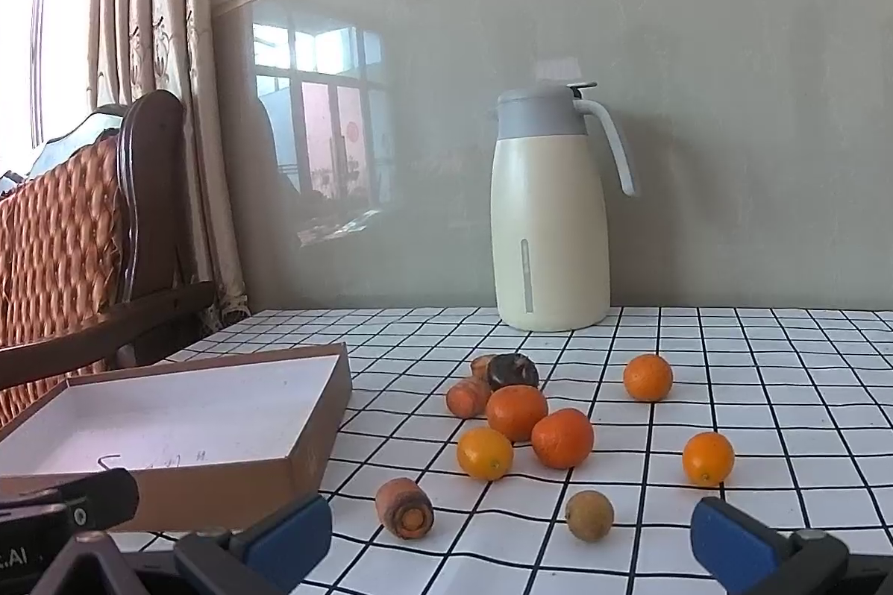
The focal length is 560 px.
- If this photo is mirrored horizontally, which side of the yellow-brown round fruit @ (x=586, y=514) will the small brownish fruit @ (x=404, y=507) be on, right or left?
- right
- To blur out the yellow-brown round fruit @ (x=586, y=514) for privacy, which half of the image should I blur, left or right?
- right
- In this photo, which edge of the cream thermos jug faces toward the small brownish fruit @ (x=404, y=507): right or left?
- left
- When rendering a z-buffer whose values increase with distance from the camera, which has the smaller value, the small brownish fruit @ (x=404, y=507) or the cream thermos jug?
- the small brownish fruit
- Relative to the cream thermos jug, does the yellow-brown round fruit @ (x=586, y=514) belong to the background or the foreground of the shot?
- the foreground
- With y pointing up, when moving the mouse from the cream thermos jug to the small brownish fruit @ (x=404, y=507), is the vertical offset negative or positive?
- negative
